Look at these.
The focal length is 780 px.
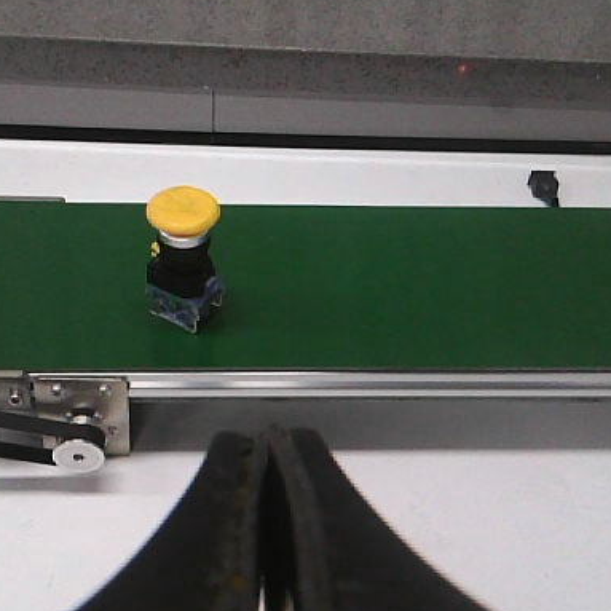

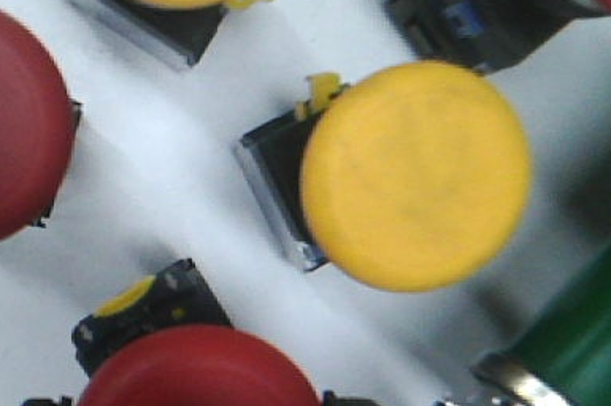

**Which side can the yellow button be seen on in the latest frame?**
right

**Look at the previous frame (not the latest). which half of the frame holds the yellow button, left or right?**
left

